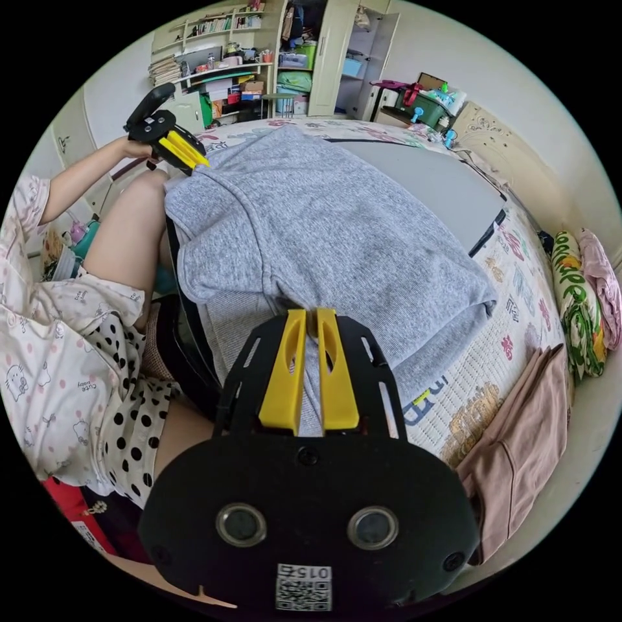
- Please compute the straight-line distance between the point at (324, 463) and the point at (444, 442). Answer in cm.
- 27.5 centimeters.
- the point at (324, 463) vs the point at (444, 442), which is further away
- The point at (444, 442).
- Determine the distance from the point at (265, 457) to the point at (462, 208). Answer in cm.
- 64.2 centimeters.
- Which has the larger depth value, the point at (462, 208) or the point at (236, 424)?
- The point at (462, 208).
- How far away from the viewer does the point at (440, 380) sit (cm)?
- 22.6 centimeters.
